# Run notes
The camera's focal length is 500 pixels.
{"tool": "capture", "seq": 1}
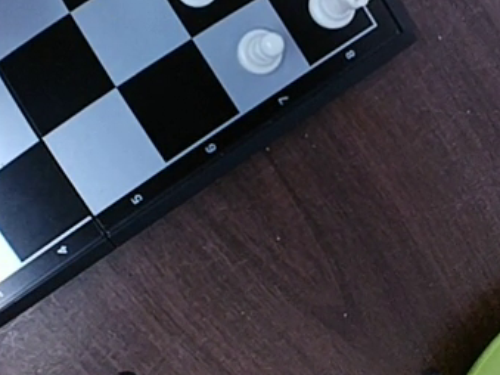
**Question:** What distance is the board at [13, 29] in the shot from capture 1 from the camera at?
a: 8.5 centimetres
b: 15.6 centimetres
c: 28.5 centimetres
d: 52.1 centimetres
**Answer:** b

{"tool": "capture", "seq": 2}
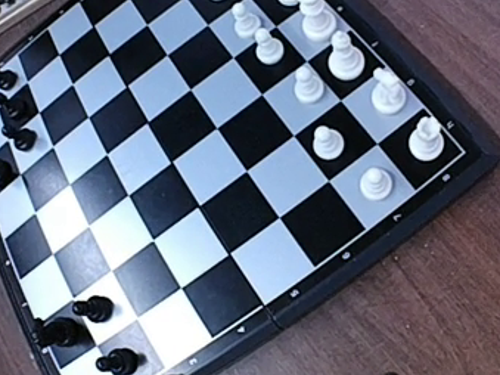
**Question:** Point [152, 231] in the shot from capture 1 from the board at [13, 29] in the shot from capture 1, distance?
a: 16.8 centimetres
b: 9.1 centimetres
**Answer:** b

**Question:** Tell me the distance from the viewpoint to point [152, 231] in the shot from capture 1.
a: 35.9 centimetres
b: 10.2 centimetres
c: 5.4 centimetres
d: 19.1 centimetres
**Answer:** d

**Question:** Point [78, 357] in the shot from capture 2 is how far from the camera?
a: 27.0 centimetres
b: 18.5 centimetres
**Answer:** a

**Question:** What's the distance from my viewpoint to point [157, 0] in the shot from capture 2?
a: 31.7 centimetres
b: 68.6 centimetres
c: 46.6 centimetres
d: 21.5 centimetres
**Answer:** a

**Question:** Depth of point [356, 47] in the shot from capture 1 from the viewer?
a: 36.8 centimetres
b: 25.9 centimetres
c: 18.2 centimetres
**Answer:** c

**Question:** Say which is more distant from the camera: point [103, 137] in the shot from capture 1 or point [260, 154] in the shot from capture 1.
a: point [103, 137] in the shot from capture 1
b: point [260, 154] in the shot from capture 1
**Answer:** b

